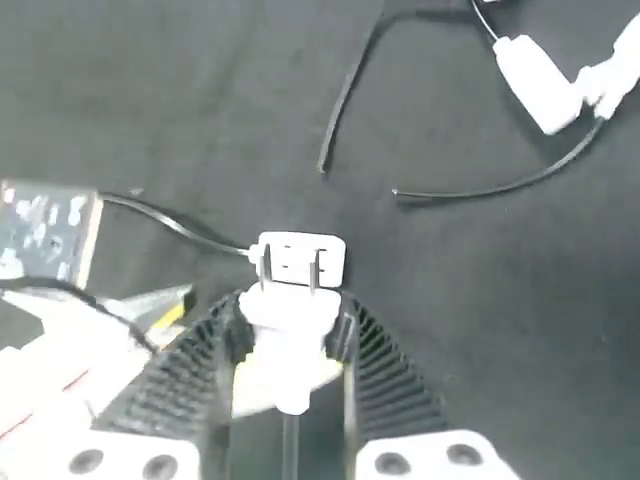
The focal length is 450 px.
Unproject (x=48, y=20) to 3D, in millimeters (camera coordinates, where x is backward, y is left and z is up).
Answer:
(-332, 194, 156)

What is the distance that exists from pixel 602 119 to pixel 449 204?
0.309 feet

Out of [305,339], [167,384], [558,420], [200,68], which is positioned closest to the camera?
[167,384]

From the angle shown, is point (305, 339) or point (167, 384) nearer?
point (167, 384)

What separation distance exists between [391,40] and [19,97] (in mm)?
269

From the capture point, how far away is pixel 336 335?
0.393ft

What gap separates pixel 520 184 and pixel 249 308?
0.664 ft

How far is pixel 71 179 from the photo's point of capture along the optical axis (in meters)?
0.321

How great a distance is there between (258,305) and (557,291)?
20.6 centimetres

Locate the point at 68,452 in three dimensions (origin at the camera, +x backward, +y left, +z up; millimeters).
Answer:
(-74, 40, -36)

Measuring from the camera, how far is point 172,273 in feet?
0.996

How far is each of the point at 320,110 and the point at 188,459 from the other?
0.245 meters

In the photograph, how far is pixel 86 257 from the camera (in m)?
0.316

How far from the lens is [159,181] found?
30.8 cm

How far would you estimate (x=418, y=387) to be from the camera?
0.093 m

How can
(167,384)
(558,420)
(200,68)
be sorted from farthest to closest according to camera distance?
(200,68), (558,420), (167,384)

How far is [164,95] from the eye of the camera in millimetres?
310

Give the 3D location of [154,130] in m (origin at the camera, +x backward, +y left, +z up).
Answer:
(-0.311, 0.109, 0.070)

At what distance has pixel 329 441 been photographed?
0.914 ft

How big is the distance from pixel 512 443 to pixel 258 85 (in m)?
0.265

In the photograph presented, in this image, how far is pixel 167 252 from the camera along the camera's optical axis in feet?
1.000

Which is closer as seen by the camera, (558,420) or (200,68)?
(558,420)

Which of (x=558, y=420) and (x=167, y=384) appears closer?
(x=167, y=384)
